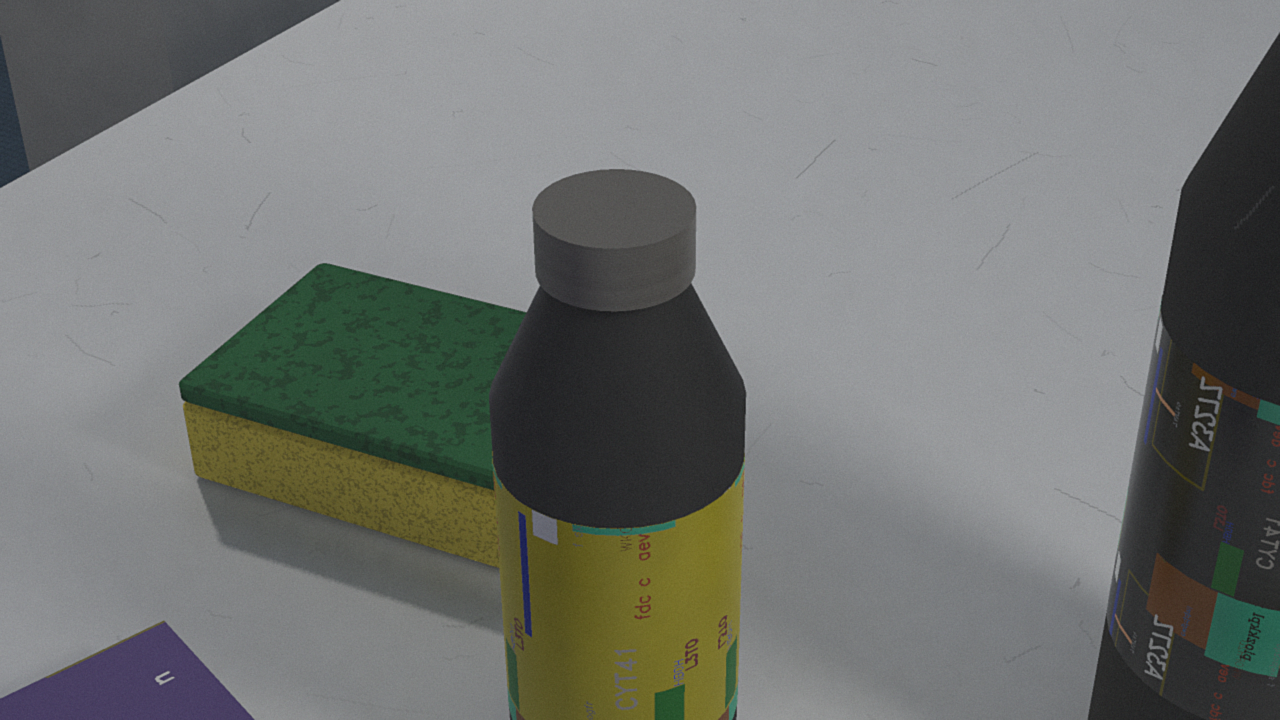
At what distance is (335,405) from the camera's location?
0.462 m

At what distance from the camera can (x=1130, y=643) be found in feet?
1.201

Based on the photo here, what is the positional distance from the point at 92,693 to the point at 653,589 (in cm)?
13.0

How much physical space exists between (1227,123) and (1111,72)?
39.4cm

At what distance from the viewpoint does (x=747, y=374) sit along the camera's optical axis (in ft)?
1.734

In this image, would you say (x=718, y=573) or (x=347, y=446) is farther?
(x=347, y=446)

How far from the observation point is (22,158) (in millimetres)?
2553

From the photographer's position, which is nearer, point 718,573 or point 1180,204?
point 1180,204

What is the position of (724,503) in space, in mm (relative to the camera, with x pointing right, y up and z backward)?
(16, -28, -352)

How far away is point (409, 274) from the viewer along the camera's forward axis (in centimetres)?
57.7

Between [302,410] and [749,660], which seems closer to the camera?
[749,660]

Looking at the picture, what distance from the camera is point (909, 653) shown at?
1.412 ft

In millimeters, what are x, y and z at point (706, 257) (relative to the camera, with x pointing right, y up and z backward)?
(21, 33, -585)

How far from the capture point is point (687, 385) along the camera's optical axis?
33.7cm

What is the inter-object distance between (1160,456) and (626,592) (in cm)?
10.4

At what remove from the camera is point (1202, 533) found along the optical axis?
33.7cm

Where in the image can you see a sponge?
(360,407)

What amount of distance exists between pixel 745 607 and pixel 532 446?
0.123m
